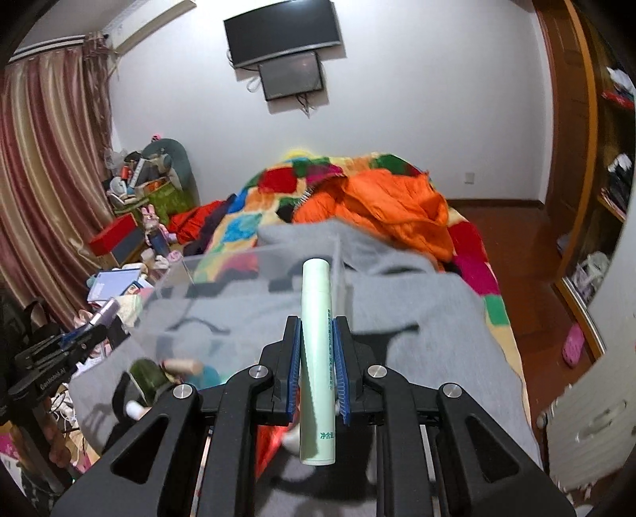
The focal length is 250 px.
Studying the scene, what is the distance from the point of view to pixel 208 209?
4.047 feet

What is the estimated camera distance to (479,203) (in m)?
1.677

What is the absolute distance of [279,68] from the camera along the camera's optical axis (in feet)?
3.946

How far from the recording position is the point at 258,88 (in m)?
1.358

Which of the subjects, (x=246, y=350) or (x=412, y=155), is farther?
(x=412, y=155)

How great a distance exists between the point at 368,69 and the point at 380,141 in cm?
54.1

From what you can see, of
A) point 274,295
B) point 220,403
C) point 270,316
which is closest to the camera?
point 220,403

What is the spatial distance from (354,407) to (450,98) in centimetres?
192.6

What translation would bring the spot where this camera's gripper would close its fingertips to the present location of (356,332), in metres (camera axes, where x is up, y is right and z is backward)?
(-0.041, 0.049, -0.140)

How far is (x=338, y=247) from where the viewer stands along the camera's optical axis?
0.933ft

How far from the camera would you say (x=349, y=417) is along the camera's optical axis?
2.45 inches

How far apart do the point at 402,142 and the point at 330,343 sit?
1783mm

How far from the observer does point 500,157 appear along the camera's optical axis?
4.606 ft

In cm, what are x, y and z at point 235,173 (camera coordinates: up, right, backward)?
(70.9, -60.4, -177.0)

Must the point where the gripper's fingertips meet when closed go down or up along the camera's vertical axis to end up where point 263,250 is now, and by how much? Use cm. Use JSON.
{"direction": "up", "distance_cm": 5.5}

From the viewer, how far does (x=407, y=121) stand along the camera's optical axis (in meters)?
1.408

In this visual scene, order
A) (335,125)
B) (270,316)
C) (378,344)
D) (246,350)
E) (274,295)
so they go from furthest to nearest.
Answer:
(335,125) → (274,295) → (270,316) → (378,344) → (246,350)

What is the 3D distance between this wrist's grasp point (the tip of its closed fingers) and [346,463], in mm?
127

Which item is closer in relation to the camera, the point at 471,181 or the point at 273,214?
the point at 273,214

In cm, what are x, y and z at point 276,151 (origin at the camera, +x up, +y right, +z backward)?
(82.3, -26.3, -165.0)

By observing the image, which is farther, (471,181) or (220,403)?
(471,181)

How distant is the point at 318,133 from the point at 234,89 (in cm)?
70.8

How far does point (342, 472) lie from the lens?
140mm

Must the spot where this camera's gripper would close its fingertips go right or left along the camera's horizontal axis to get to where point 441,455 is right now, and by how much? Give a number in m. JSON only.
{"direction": "right", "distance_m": 0.035}

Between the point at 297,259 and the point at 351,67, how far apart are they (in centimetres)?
158.2

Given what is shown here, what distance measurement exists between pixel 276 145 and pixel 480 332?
5.710ft

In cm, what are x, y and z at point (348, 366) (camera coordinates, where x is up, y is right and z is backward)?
(-3.5, 1.2, -7.9)
